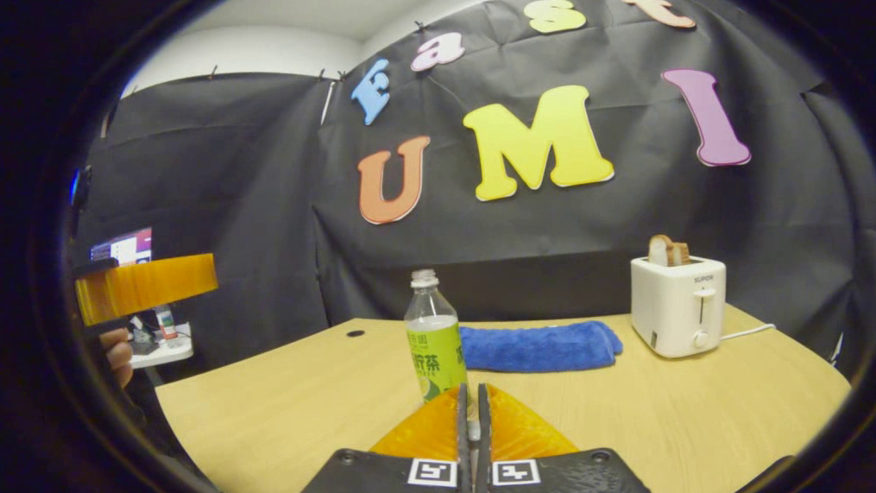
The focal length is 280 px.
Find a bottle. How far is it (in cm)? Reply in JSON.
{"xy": [435, 345], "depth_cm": 28.4}
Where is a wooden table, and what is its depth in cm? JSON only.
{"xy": [282, 422], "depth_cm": 27.1}
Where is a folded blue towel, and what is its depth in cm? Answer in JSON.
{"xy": [538, 347], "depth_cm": 47.9}
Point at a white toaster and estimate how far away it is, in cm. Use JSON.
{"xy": [677, 306], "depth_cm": 32.4}
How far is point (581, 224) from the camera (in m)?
0.589
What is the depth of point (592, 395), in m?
0.314
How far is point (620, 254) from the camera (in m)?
0.553
